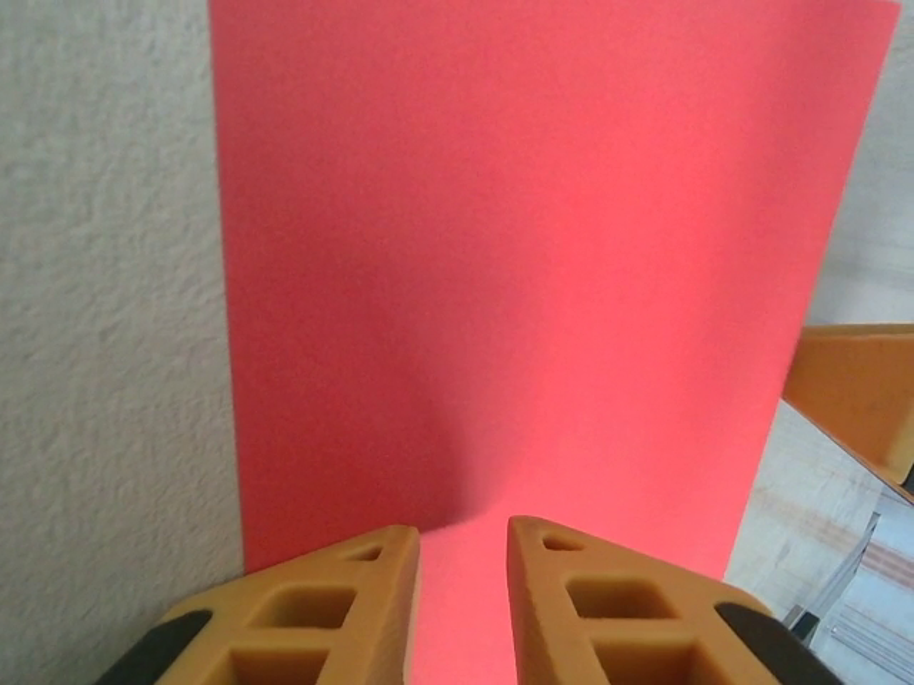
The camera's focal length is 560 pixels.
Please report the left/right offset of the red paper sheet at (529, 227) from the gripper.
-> Right by 1.1 cm.
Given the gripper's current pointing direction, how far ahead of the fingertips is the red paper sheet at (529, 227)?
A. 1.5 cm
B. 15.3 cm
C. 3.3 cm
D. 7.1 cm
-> A
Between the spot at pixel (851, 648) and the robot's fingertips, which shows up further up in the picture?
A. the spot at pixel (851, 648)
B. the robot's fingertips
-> B
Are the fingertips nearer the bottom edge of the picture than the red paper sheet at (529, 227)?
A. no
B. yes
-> B
